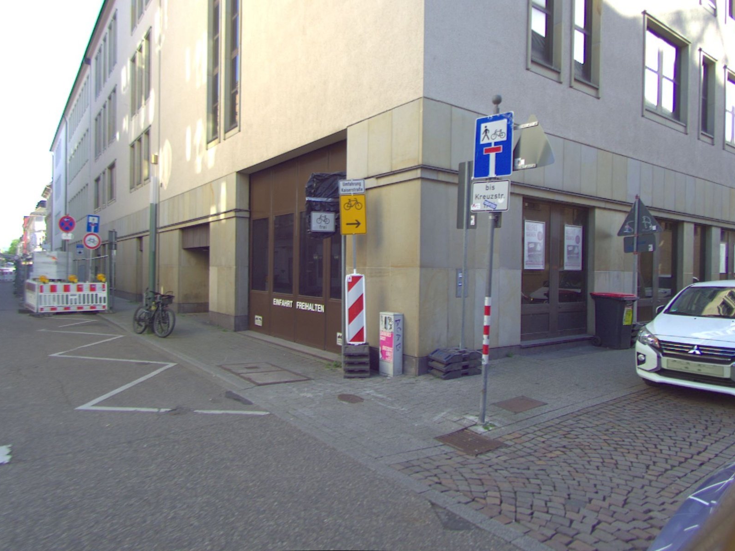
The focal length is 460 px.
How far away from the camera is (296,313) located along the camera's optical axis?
10.3m

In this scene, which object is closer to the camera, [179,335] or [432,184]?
[432,184]

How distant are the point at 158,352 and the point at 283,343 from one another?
8.49 ft

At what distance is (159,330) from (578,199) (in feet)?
30.5

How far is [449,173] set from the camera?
23.2 ft

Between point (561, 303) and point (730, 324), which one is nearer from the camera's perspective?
point (730, 324)

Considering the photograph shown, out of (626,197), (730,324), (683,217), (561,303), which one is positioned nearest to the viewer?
(730,324)

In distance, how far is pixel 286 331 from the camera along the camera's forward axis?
35.0ft

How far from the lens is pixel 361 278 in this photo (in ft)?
23.6

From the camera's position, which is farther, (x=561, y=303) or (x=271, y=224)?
(x=271, y=224)

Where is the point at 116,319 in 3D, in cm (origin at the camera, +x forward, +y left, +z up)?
(1393, 793, -133)

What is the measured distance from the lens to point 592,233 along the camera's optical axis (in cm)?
975

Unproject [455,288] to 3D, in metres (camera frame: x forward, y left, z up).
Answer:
(7.23, -1.37, -0.19)

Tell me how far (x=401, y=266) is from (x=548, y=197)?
3603mm

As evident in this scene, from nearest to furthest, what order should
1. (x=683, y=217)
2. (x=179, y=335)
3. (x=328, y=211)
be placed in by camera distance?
(x=328, y=211), (x=179, y=335), (x=683, y=217)

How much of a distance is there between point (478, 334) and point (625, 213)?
5177 millimetres

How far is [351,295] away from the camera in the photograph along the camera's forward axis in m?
7.16

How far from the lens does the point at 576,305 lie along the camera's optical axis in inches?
371

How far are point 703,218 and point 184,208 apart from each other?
15.2 meters

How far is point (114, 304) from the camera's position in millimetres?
19467

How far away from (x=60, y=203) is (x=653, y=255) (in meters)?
54.6

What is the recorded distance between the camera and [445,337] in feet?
23.4

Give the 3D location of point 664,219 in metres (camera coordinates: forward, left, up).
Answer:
(11.76, -7.28, 1.33)
